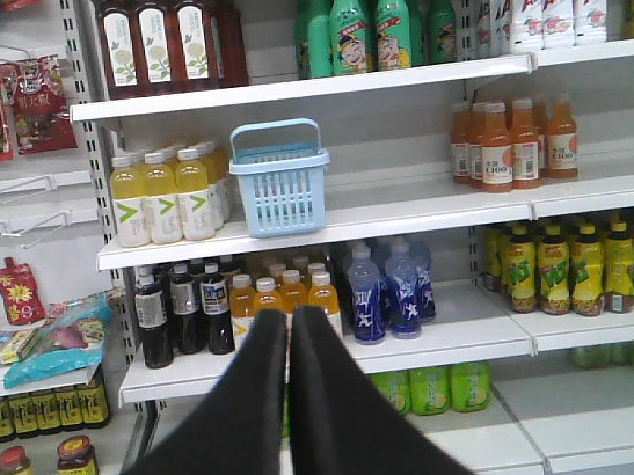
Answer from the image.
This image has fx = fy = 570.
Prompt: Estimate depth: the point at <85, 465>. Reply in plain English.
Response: I'd say 126 cm.

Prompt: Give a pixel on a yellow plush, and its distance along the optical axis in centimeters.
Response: There isn't a yellow plush in this view.

